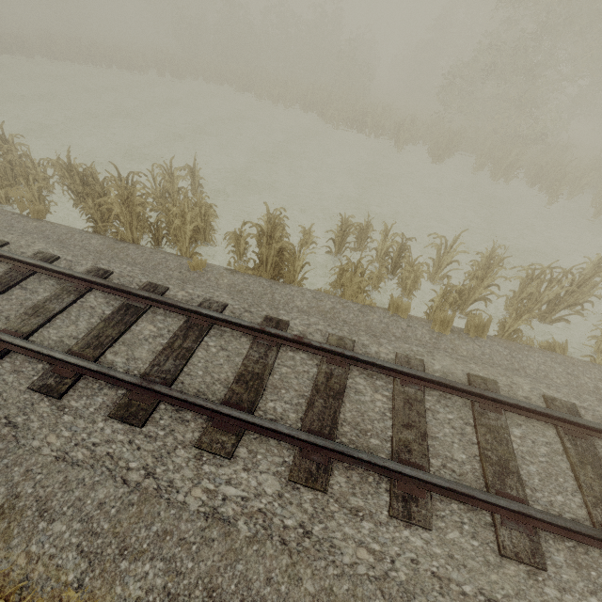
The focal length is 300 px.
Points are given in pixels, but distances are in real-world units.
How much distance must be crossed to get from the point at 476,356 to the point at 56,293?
25.4 feet

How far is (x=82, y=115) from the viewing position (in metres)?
17.9

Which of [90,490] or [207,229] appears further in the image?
[207,229]

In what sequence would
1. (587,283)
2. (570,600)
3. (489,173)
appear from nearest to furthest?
(570,600) → (587,283) → (489,173)

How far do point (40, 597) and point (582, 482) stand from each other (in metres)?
6.36

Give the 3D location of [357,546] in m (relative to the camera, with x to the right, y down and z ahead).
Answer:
(0.62, 2.67, 3.28)

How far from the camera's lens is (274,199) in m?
12.1

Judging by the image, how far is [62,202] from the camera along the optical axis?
1002cm

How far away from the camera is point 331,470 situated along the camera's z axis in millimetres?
3758

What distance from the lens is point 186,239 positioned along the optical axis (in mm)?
7434

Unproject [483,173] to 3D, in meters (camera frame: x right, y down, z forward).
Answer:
(10.63, -7.40, 17.48)

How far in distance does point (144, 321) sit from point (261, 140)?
54.1 ft

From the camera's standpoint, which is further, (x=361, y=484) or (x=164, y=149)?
(x=164, y=149)

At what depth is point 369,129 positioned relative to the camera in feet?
64.7

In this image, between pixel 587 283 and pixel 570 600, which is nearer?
pixel 570 600

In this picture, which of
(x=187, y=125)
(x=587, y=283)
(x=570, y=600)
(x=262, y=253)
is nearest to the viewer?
(x=570, y=600)

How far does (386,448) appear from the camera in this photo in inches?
159

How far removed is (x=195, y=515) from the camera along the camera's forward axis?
3.38 metres

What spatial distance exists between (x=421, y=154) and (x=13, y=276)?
20.9 metres

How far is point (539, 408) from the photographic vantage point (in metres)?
4.54
